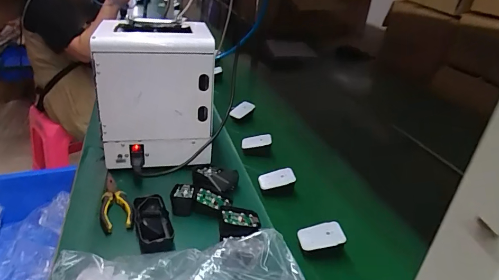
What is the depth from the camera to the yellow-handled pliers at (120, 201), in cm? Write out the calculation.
Edge pixels: (109, 172), (106, 234)
Real size parallel to the image plane ≈ 11.1 cm
Apparent size = √((109 − 106)² + (234 − 172)²) = 62 px
Focal length ≈ 340 px
Depth = focal length × real size ÷ apparent size = 340 × 11.1 ÷ 62 = 60.9 cm
